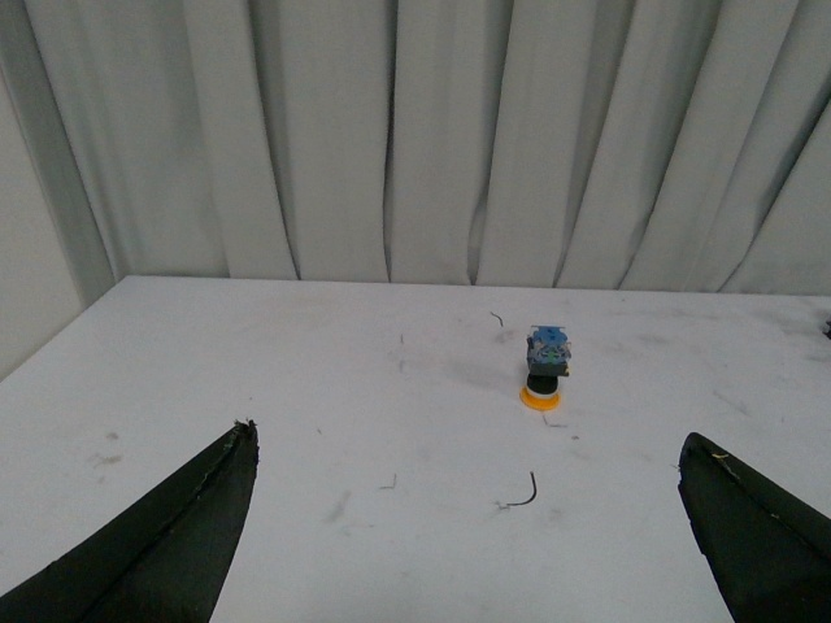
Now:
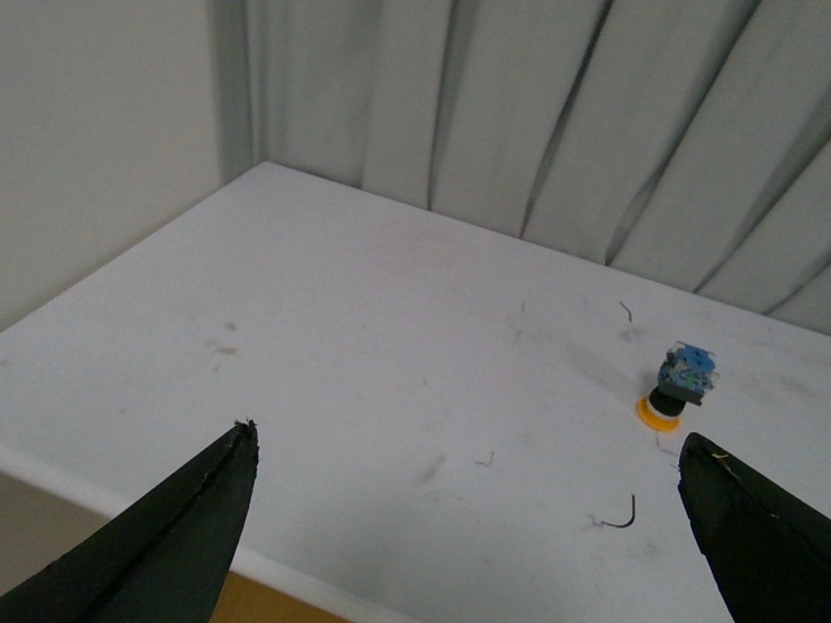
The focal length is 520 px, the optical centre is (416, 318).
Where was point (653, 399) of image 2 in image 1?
[530, 383]
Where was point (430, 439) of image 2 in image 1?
[332, 480]
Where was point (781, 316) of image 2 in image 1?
[628, 286]
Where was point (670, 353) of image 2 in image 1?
[529, 338]
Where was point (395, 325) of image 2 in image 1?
[281, 388]
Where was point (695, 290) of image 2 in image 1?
[553, 284]
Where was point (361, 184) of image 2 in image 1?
[229, 273]
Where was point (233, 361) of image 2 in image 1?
[119, 467]
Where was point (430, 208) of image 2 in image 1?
[299, 277]
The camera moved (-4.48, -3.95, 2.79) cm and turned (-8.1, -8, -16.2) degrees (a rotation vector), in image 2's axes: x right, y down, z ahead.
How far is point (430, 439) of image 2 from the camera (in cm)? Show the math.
In image 1: (332, 480)
Lens distortion: small
With the camera's turn undone = (332, 480) rotated by (8.1, 8, 16.2) degrees = (376, 383)
Parallax in y = 383 - 439 = -56 px
Pixels from centre = 383 - 318 = 65 px
Depth = (focal length * move down - pixels from centre * move ahead) / parallax = (520 * (-3.95) - 65 * 2.79) / (-56) = (-2054 - 181.35) / (-56) = -2235.35 / (-56) = 39.9 cm
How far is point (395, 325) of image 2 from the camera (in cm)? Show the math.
In image 1: (281, 388)
Lens distortion: small
With the camera's turn undone = (281, 388) rotated by (8.1, 8, 16.2) degrees = (352, 285)
Parallax in x = 352 - 395 = -43 px
Pixels from centre = 352 - 416 = -64 px
Depth = (focal length * move right - pixels from centre * move ahead) / parallax = (520 * (-4.48) - (-64) * 2.79) / (-43) = (-2329.6 - (-178.56)) / (-43) = -2151.04 / (-43) = 50.0 cm
